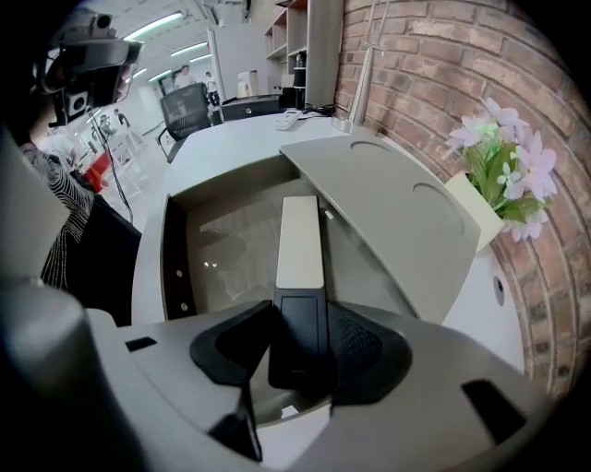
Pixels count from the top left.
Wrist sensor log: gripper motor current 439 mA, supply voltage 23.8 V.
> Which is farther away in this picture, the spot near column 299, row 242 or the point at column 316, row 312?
spot near column 299, row 242
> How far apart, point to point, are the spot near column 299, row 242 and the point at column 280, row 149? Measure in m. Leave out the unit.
0.13
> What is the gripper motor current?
The gripper motor current is 439 mA.
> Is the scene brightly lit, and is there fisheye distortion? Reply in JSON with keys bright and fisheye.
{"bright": true, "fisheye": true}
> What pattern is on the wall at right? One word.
Brick
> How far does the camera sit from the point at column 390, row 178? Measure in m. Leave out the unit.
0.14
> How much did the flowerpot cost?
I can't tell the flowerpot's price from a photo.
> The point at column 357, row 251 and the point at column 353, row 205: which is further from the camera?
point at column 357, row 251
